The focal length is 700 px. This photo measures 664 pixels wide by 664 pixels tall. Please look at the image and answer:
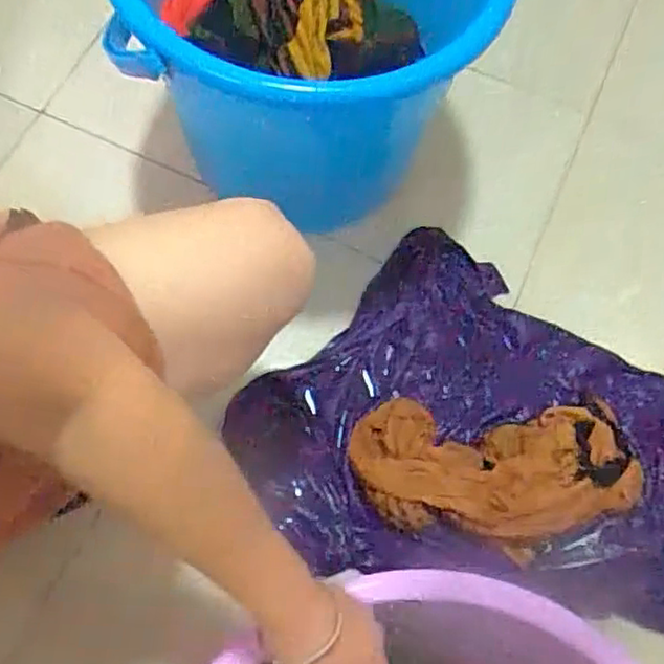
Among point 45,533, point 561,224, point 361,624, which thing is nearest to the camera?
point 361,624

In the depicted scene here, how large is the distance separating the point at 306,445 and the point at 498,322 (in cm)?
24.7

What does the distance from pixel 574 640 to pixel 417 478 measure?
0.20 meters

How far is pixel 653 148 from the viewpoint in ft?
2.73

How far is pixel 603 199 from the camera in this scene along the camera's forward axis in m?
0.82

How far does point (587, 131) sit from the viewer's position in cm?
84.0

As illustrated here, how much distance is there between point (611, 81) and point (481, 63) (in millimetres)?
171

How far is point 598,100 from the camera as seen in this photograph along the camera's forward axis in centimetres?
83.9

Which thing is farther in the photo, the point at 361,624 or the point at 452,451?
the point at 452,451

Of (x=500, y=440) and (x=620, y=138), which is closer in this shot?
(x=500, y=440)

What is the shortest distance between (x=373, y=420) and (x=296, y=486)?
0.322 feet

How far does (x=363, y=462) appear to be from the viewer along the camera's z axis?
2.155 feet

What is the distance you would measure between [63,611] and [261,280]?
0.39m

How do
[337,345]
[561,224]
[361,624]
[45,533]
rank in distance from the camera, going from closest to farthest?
[361,624] → [45,533] → [337,345] → [561,224]

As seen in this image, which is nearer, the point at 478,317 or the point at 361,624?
the point at 361,624

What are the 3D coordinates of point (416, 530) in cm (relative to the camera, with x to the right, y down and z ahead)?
(8.0, 18.8, 66.2)

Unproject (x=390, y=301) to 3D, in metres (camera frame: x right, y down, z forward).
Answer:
(0.062, -0.033, 0.746)

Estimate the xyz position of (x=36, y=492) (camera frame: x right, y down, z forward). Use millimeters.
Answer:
(-187, 101, 440)

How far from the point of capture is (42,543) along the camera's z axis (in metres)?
0.64

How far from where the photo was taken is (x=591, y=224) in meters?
0.82

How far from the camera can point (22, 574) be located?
64.1 cm

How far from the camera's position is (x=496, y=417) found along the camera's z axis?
0.70m

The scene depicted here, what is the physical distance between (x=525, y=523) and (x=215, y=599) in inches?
11.60
